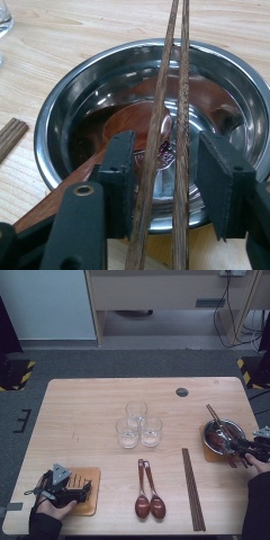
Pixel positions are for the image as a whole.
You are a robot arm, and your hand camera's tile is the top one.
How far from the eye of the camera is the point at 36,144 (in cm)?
13.4

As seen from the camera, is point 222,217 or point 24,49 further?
point 24,49

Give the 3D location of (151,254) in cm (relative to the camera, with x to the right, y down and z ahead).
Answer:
(0.9, 6.7, 13.6)

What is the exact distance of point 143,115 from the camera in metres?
0.176

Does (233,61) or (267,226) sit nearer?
(267,226)

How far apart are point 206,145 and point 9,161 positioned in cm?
16.3

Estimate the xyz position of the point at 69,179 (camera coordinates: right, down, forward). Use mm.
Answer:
(-24, 16, 90)

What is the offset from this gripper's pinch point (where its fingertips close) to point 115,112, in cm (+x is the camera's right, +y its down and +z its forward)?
(-2.8, -2.2, 6.7)

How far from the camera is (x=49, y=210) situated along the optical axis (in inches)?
3.14

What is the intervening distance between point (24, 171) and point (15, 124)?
48 millimetres

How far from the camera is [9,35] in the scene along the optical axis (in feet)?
1.014

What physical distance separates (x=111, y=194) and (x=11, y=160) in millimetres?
149

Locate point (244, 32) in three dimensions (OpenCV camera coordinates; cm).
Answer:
(11.5, -10.8, 24.9)

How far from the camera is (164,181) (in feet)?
0.523

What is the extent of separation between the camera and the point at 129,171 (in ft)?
0.260

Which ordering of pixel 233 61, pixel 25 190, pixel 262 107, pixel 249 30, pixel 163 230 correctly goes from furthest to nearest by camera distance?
1. pixel 249 30
2. pixel 25 190
3. pixel 233 61
4. pixel 262 107
5. pixel 163 230

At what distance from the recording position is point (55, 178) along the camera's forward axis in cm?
11.8

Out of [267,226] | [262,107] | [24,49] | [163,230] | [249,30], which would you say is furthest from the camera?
[24,49]

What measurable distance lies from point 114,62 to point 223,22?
16.0cm

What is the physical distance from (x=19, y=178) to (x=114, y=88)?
0.096m

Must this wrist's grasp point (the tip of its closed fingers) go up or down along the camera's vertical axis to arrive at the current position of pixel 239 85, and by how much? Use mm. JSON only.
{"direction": "up", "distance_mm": 38}

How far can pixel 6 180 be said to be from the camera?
0.604ft

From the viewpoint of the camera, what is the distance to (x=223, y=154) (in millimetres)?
80

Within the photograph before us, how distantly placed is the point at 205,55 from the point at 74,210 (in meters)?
0.140

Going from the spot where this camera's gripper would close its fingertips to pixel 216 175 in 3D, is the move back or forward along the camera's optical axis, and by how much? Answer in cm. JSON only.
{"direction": "back", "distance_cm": 3.4}

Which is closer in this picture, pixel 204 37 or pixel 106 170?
pixel 106 170

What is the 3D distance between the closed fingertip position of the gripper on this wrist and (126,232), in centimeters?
4.5
